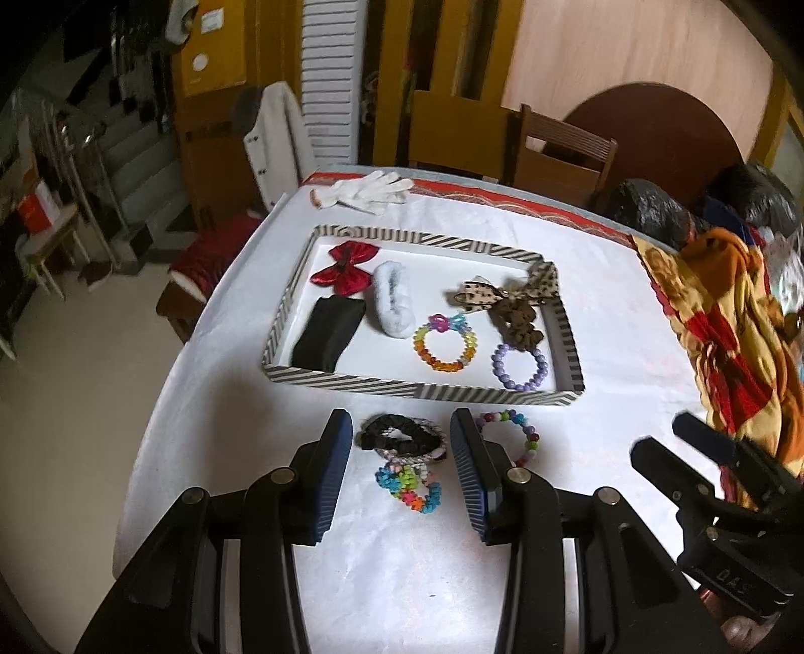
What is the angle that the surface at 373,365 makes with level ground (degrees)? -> 1
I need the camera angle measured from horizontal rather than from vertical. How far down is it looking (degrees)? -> 52
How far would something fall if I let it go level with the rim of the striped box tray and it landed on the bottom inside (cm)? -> 3
